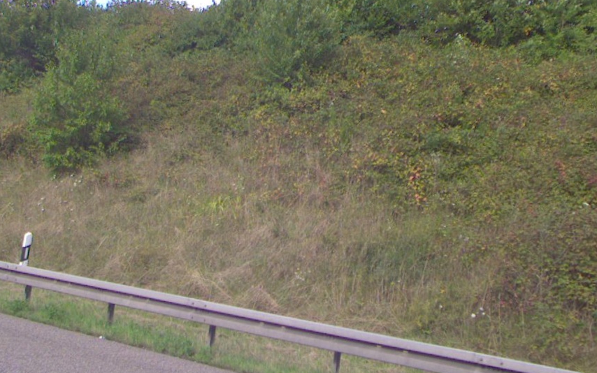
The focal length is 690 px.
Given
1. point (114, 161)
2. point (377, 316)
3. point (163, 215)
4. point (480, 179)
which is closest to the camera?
point (377, 316)

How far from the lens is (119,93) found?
26.1m

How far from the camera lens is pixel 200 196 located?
18.3 meters

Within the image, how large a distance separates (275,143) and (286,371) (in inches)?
432

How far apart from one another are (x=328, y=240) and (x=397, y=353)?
7.07 metres

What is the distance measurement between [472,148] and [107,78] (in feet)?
39.2

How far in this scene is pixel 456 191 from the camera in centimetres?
1600

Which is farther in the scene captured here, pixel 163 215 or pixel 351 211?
pixel 163 215

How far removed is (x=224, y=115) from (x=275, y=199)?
6.11 metres

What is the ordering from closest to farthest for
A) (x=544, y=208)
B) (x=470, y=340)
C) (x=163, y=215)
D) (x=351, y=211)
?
(x=470, y=340)
(x=544, y=208)
(x=351, y=211)
(x=163, y=215)

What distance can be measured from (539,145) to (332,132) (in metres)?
5.38

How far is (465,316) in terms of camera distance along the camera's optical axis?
1196 cm

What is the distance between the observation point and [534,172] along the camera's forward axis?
49.1 feet

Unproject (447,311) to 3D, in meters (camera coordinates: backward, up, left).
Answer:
(-12.14, -2.12, -2.58)

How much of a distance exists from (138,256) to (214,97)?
10951 mm

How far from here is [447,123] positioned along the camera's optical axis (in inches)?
715

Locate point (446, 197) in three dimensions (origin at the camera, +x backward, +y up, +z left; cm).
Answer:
(-1591, -26, -332)

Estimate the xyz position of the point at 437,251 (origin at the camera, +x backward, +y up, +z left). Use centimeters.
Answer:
(-1393, -127, -276)

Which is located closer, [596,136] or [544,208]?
[544,208]

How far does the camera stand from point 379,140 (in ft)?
60.2

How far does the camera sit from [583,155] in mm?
15469

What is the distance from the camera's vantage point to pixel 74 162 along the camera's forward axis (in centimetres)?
2186

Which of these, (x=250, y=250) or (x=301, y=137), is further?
(x=301, y=137)
